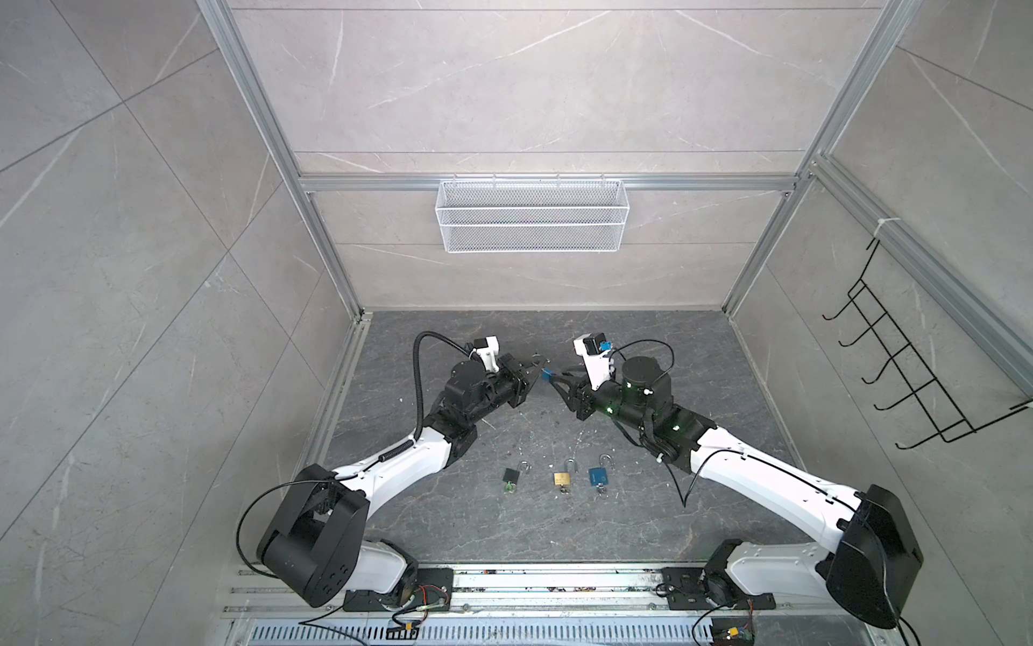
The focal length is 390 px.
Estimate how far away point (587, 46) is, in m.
0.739
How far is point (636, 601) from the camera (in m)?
0.742
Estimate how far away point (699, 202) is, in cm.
99.4
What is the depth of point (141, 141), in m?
0.581
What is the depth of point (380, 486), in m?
0.481
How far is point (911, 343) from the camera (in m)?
0.676
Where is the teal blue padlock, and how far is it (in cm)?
(598, 475), 88.7 cm
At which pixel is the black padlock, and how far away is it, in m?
(510, 476), 0.883 m
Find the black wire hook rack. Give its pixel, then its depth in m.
(949, 424), 0.592 m
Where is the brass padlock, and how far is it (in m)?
(563, 477), 0.896 m
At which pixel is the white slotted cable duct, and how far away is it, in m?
(257, 632), 0.711 m
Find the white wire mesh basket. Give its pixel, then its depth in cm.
(468, 223), 95.6 cm
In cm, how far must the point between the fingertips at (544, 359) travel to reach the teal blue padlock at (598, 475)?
30.8
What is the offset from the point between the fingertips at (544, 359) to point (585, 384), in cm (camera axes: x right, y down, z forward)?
6.7, 3.8, -10.9
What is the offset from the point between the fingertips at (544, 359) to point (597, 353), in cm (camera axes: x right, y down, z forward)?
8.1, -1.6, -14.7
